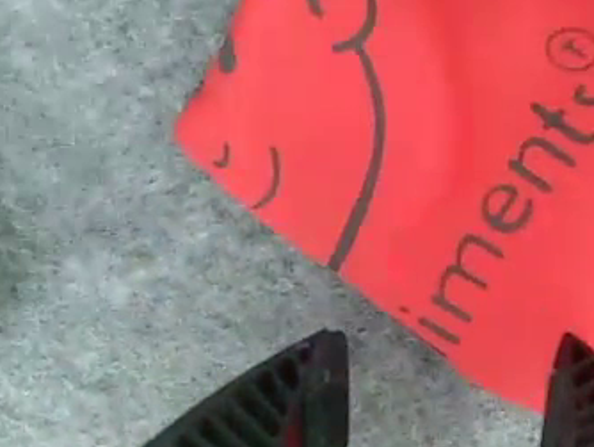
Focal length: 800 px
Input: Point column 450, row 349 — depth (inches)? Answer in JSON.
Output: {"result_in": 8}
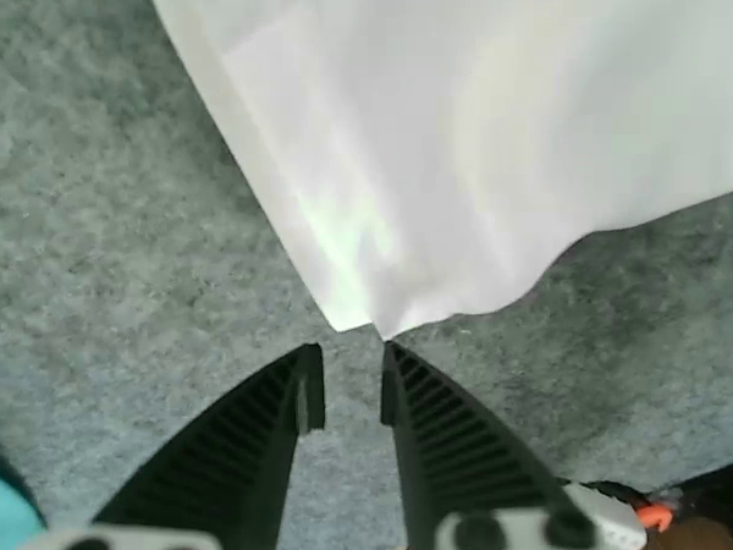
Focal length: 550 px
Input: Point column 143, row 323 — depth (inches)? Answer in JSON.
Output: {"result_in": 6}
